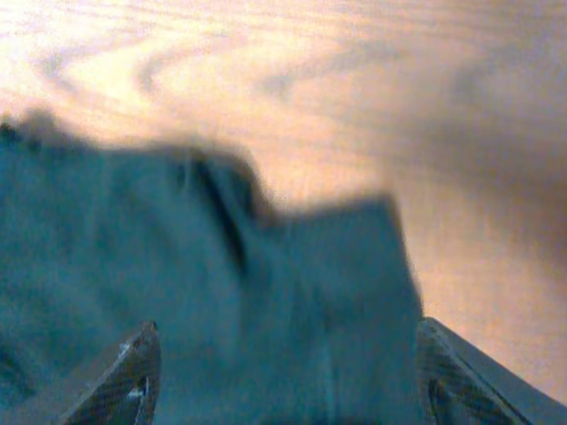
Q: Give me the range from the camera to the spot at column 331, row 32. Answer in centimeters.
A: About 28.1 cm from the camera.
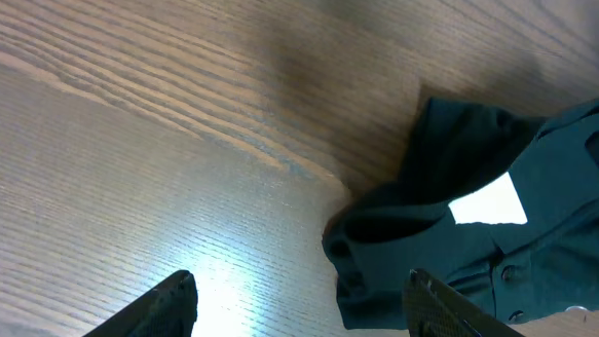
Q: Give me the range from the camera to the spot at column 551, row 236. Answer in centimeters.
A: About 23.1 cm from the camera.
